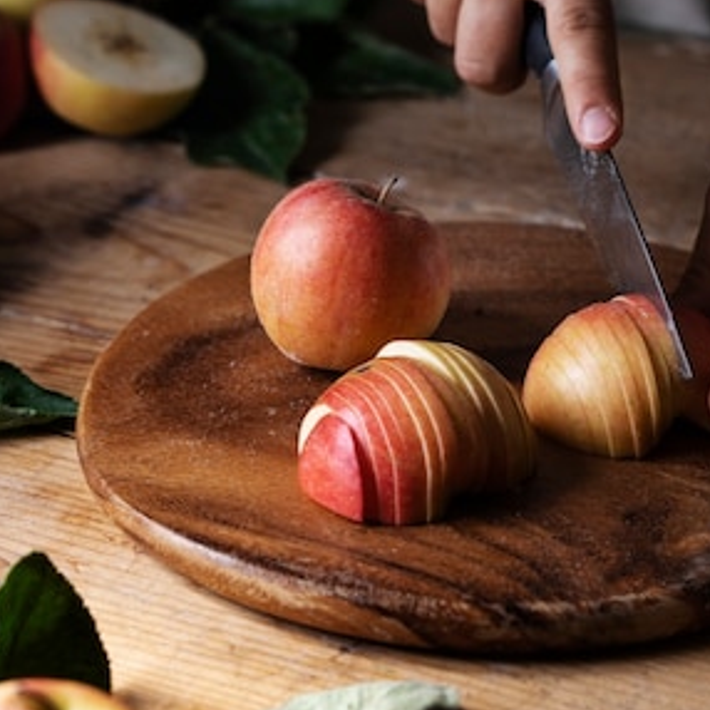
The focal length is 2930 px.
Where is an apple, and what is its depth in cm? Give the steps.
Position in the image: (413, 435)
Edges: (296, 462), (522, 408)
Apparent size = √((522 − 296)² + (462 − 408)²) = 232 px
True size ≈ 7.5 cm
Depth = focal length × true size / apparent size = 2930 × 7.5 / 232 = 94.7 cm
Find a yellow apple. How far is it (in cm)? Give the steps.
Position in the image: (112, 65)
Edges: (31, 40), (197, 90)
Apparent size = √((197 − 31)² + (90 − 40)²) = 173 px
True size ≈ 7.6 cm
Depth = focal length × true size / apparent size = 2930 × 7.6 / 173 = 128.7 cm
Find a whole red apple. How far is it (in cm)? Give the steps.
Position in the image: (346, 271)
Edges: (251, 284), (448, 261)
Apparent size = √((448 − 251)² + (284 − 261)²) = 198 px
True size ≈ 7.0 cm
Depth = focal length × true size / apparent size = 2930 × 7.0 / 198 = 103.6 cm
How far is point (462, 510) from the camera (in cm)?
96.3
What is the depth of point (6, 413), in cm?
101.2
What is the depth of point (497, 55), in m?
1.108
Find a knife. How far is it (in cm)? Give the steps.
Position in the image: (597, 192)
Edges: (527, 8), (686, 376)
Apparent size = √((686 − 527)² + (376 − 8)²) = 401 px
True size ≈ 14.6 cm
Depth = focal length × true size / apparent size = 2930 × 14.6 / 401 = 106.7 cm
